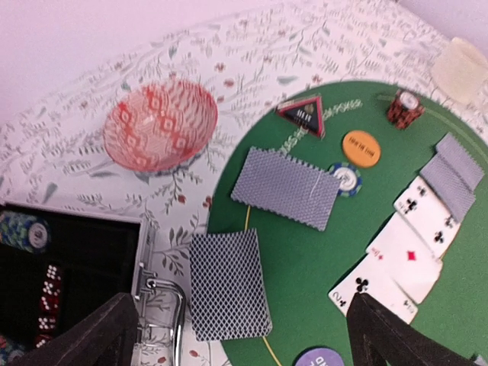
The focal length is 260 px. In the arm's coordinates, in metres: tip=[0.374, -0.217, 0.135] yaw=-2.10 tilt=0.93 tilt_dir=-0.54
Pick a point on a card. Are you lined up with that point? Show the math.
Card: at (399, 251)
Spot straight below the gripper: (241, 308)
Offset right in the image ≈ 0.162 m
Offset up in the image ≈ 0.042 m
Image right, in the arm's axes = (cos(yaw), sin(yaw)) = (cos(-2.10), sin(-2.10)) = (-0.505, -0.863)
Image up, in the arm's axes = (-sin(yaw), cos(yaw)) = (0.863, -0.505)
Move = offset right × image right + offset up × image up = 0.162 × (-0.505, -0.863) + 0.042 × (0.863, -0.505) = (-0.046, -0.161) m
New position = tip + move = (0.374, -0.217) + (-0.046, -0.161) = (0.328, -0.378) m
Distance to move = √((-0.046)² + (-0.161)²) = 0.167 m
Lined up (within 0.02 m)? 0.167 ≥ 0.02, so no
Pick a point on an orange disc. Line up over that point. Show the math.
Orange disc: at (361, 149)
Spot straight below the gripper: (241, 308)
Offset right in the image ≈ 0.141 m
Offset up in the image ≈ 0.166 m
Image right, in the arm's axes = (cos(yaw), sin(yaw)) = (cos(-2.10), sin(-2.10)) = (-0.505, -0.863)
Image up, in the arm's axes = (-sin(yaw), cos(yaw)) = (0.863, -0.505)
Move = offset right × image right + offset up × image up = 0.141 × (-0.505, -0.863) + 0.166 × (0.863, -0.505) = (0.072, -0.206) m
New position = tip + move = (0.374, -0.217) + (0.072, -0.206) = (0.446, -0.423) m
Distance to move = √(0.072² + (-0.206)²) = 0.218 m
Lined up before the move (within 0.02 m)? 0.218 ≥ 0.02, so no
